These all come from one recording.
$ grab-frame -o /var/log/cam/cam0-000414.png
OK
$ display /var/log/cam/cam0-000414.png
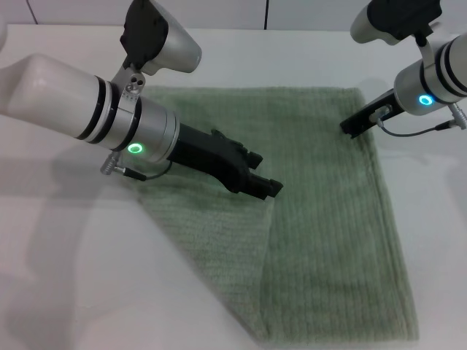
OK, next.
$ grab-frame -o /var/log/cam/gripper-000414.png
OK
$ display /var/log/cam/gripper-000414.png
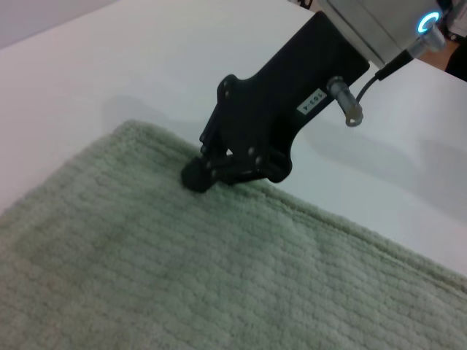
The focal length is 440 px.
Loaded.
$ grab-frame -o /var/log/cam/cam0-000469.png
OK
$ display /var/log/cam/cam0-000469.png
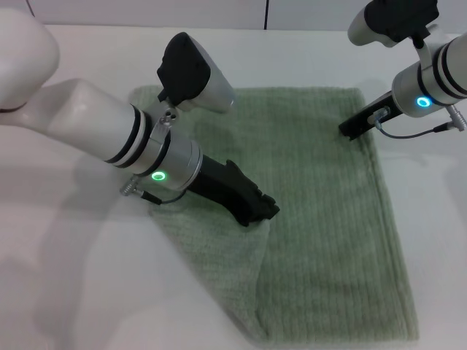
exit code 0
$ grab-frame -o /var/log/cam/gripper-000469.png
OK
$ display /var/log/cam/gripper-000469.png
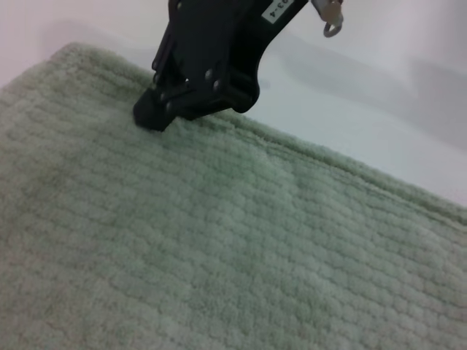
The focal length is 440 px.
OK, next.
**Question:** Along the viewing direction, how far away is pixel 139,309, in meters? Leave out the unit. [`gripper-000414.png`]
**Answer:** 0.239

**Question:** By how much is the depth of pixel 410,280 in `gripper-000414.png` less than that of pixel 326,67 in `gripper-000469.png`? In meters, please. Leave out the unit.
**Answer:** 0.070

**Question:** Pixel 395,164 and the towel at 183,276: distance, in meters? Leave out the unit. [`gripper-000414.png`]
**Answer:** 0.251

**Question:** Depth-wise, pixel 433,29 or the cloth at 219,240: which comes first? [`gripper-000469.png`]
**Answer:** cloth at 219,240

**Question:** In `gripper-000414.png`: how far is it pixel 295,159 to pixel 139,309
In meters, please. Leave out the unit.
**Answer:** 0.199

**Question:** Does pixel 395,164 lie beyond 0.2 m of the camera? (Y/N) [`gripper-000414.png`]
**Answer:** Y.

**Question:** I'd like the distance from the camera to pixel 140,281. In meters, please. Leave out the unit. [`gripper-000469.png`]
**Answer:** 0.202

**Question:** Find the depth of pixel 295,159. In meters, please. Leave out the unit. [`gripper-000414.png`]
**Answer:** 0.384

